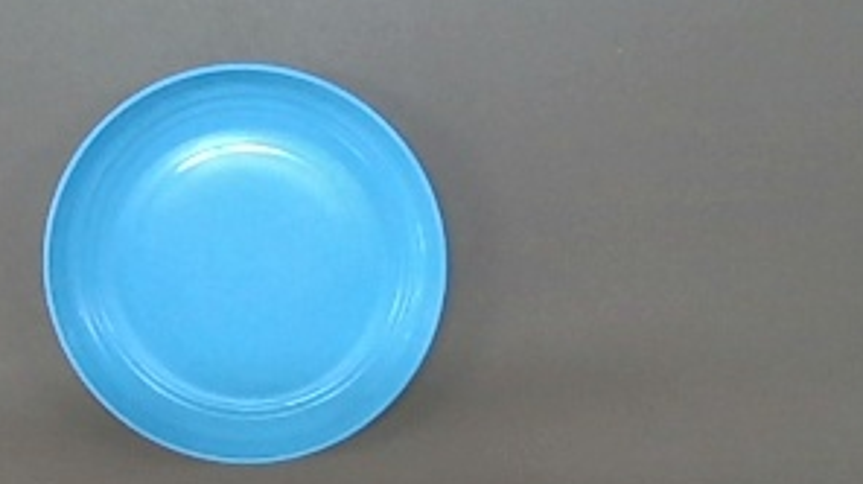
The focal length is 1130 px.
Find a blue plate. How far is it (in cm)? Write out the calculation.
Location: (243, 231)
Edges: (45, 263), (444, 263)
Span in pixels = 444 − 45 = 399 px
Real span ≈ 19.6 cm
Depth = focal length × real span / span in pixels = 1130 × 19.6 / 399 = 55.5 cm
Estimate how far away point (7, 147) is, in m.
0.569
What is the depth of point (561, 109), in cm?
56.5
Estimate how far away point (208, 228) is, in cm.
57.0
